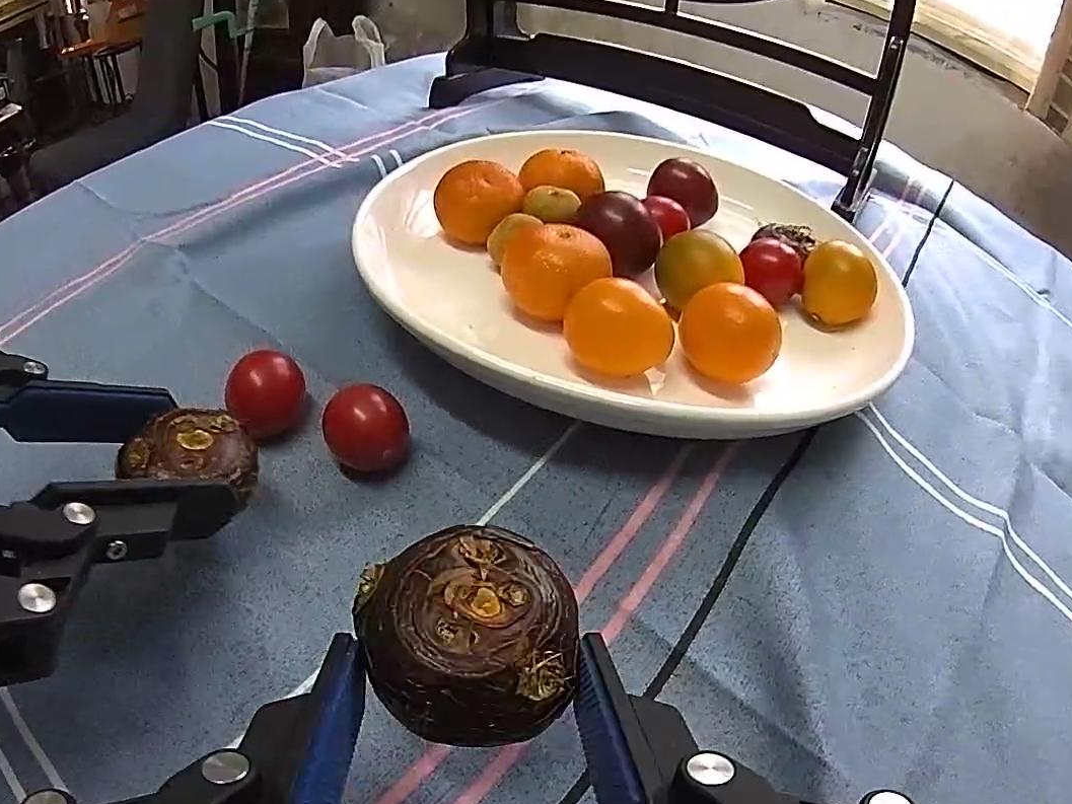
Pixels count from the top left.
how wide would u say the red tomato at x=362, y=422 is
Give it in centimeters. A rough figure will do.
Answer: 3
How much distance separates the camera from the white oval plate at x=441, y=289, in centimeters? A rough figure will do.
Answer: 26
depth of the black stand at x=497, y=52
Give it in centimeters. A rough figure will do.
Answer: 46
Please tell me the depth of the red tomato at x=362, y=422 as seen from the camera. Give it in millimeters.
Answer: 191
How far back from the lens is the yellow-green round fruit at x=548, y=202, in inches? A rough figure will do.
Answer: 10
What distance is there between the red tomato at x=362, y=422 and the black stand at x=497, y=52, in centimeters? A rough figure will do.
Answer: 46
